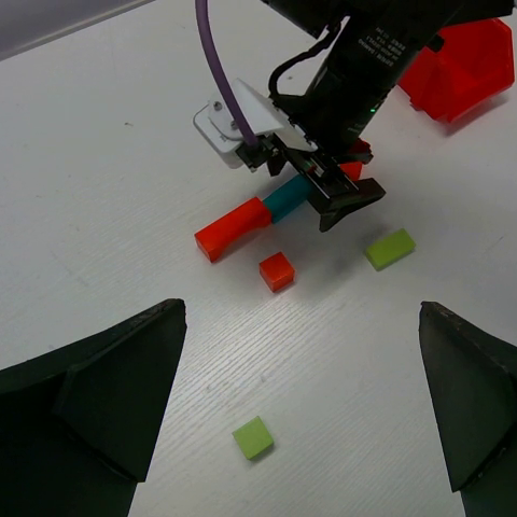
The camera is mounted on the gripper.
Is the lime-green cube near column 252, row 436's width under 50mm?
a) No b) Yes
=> b)
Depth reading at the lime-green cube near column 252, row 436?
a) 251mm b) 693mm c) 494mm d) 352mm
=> d)
